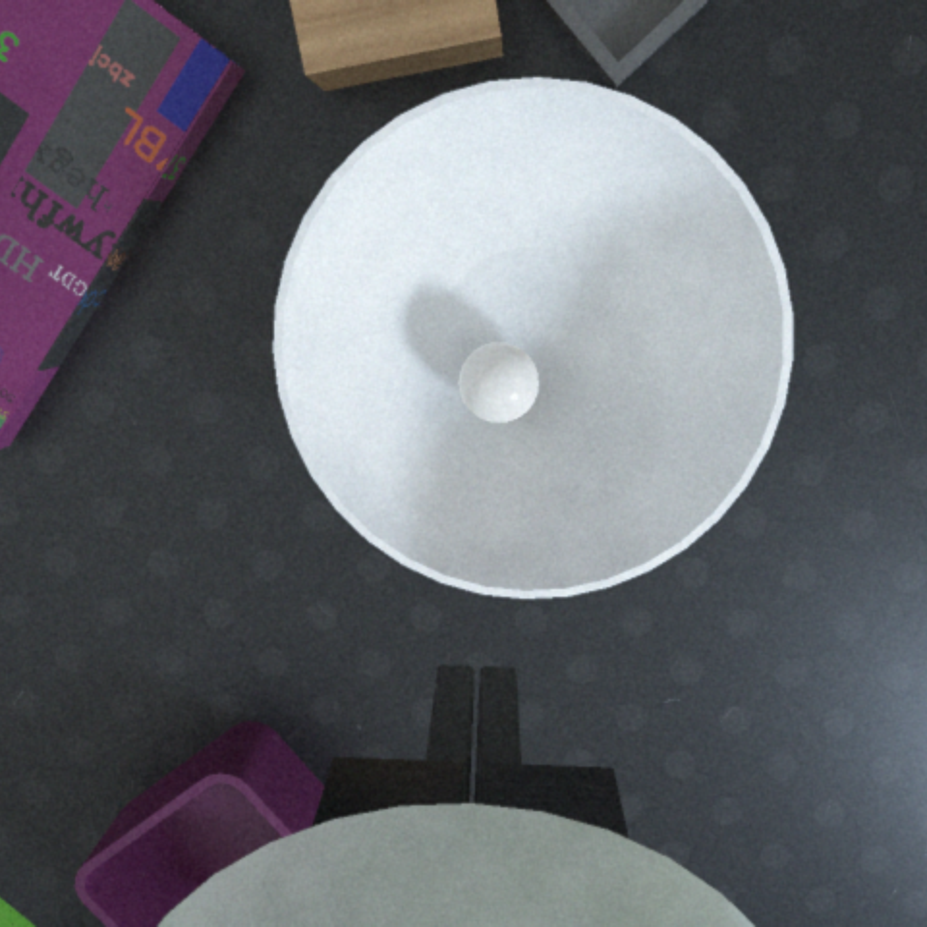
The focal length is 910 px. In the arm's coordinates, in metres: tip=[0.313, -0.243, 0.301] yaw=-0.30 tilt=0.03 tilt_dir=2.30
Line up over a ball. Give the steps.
Ball: at (499, 383)
Where the gripper would land: (502, 436)
Error right in the image ≈ -0.002 m
Error up in the image ≈ 0.026 m
Image right, in the arm's axes = (cos(yaw), sin(yaw)) = (cos(-0.30), sin(-0.30)) = (0.955, -0.296)
Image up, in the arm's axes = (-sin(yaw), cos(yaw)) = (0.296, 0.955)
Move = error right × image right + error up × image up = -0.002 × (0.955, -0.296) + 0.026 × (0.296, 0.955) = (0.006, 0.025) m
Goal = tip + move = (0.313, -0.243) + (0.006, 0.025) = (0.319, -0.218) m
Length of the move = √(0.006² + 0.025²) = 0.026 m
Already lined up (within 0.02 m)? 0.026 ≥ 0.02, so no
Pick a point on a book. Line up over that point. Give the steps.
Book: at (22, 184)
Where the gripper would land: (502, 436)
Error right in the image ≈ -0.185 m
Error up in the image ≈ 0.089 m
Image right, in the arm's axes = (cos(yaw), sin(yaw)) = (cos(-0.30), sin(-0.30)) = (0.955, -0.296)
Image up, in the arm's axes = (-sin(yaw), cos(yaw)) = (0.296, 0.955)
Move = error right × image right + error up × image up = -0.185 × (0.955, -0.296) + 0.089 × (0.296, 0.955) = (-0.150, 0.140) m
Goal = tip + move = (0.313, -0.243) + (-0.150, 0.140) = (0.163, -0.103) m
Length of the move = √((-0.150)² + 0.140²) = 0.205 m
Already lined up (within 0.02 m)? 0.205 ≥ 0.02, so no
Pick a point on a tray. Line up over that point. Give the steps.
Tray: at (197, 825)
Where the gripper would land: (502, 436)
Error right in the image ≈ -0.132 m
Error up in the image ≈ -0.189 m
Image right, in the arm's axes = (cos(yaw), sin(yaw)) = (cos(-0.30), sin(-0.30)) = (0.955, -0.296)
Image up, in the arm's axes = (-sin(yaw), cos(yaw)) = (0.296, 0.955)
Move = error right × image right + error up × image up = -0.132 × (0.955, -0.296) + (-0.189) × (0.296, 0.955) = (-0.182, -0.141) m
Goal = tip + move = (0.313, -0.243) + (-0.182, -0.141) = (0.131, -0.384) m
Length of the move = √((-0.182)² + (-0.141)²) = 0.230 m
Already lined up (within 0.02 m)? 0.230 ≥ 0.02, so no
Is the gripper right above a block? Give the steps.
Block: at (391, 37)
Where the gripper would land: (502, 436)
Error right in the image ≈ -0.044 m
Error up in the image ≈ 0.142 m
Image right, in the arm's axes = (cos(yaw), sin(yaw)) = (cos(-0.30), sin(-0.30)) = (0.955, -0.296)
Image up, in the arm's axes = (-sin(yaw), cos(yaw)) = (0.296, 0.955)
Move = error right × image right + error up × image up = -0.044 × (0.955, -0.296) + 0.142 × (0.296, 0.955) = (0.000, 0.149) m
Goal = tip + move = (0.313, -0.243) + (0.000, 0.149) = (0.313, -0.094) m
Length of the move = √(0.000² + 0.149²) = 0.149 m
Lined up (within 0.02 m)? 0.149 ≥ 0.02, so no
